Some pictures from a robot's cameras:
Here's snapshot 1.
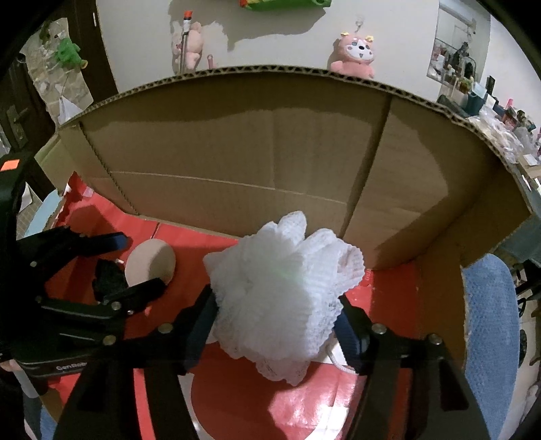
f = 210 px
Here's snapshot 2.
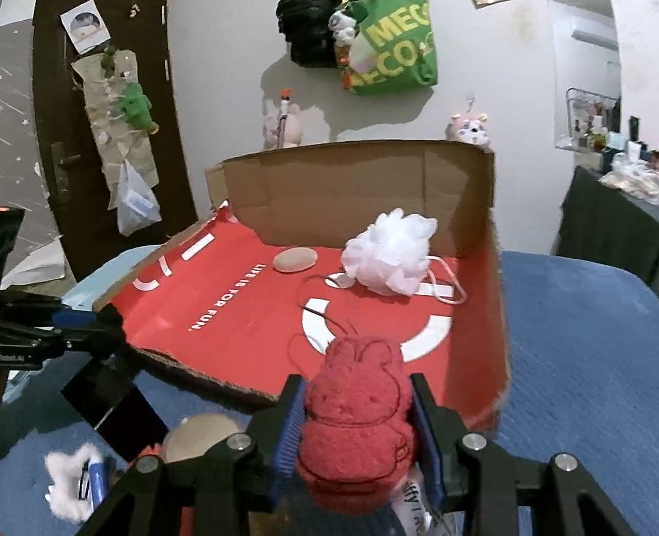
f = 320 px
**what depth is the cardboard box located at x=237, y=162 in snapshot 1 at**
Approx. 10.9 centimeters.

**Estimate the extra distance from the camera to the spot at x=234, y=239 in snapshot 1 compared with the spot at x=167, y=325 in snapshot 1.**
Approx. 10.6 centimeters.

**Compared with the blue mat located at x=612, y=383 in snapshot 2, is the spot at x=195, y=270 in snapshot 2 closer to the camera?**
No.

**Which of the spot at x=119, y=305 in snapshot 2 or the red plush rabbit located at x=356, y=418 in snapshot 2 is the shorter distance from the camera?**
The red plush rabbit located at x=356, y=418 in snapshot 2.

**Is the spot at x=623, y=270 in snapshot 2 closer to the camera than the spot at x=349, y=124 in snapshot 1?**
No.

